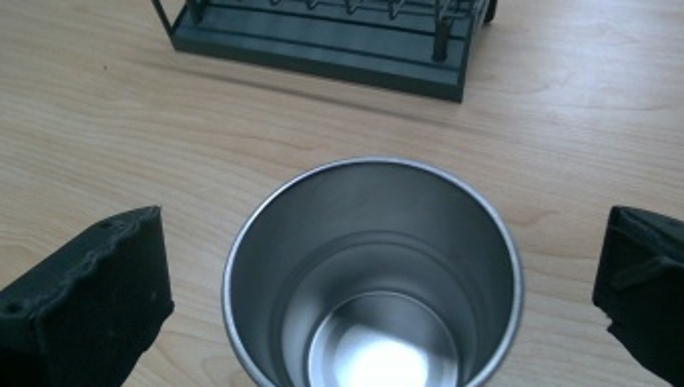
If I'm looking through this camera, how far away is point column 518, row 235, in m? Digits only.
0.21
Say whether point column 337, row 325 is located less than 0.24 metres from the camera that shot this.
yep
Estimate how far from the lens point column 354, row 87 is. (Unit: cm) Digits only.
29
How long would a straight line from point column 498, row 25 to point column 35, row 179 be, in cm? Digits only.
33
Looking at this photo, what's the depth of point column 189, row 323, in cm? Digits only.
20
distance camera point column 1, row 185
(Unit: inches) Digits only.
11
